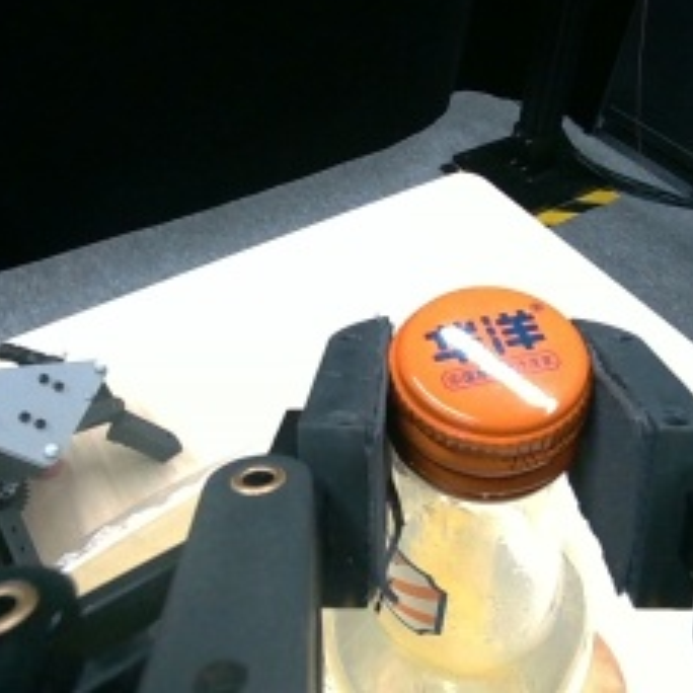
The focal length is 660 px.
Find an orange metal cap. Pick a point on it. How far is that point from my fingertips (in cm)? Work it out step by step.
Where the fingertips would meet: pixel (472, 378), depth: about 11.2 cm
Orange metal cap: pixel (490, 366), depth: about 8.7 cm
Forward = object depth - fingertip depth = 8.7 - 11.2 = -2.5 cm
Right of the fingertips: about 0.0 cm
Down from the fingertips: about -0.3 cm
Straight-line distance = sqrt(forward^2 + right^2 + down^2) = sqrt((-2.5)^2 + 0.0^2 + (-0.3)^2) = 2.5 cm
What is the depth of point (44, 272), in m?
1.342
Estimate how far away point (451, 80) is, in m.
1.582
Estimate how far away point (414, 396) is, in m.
0.084
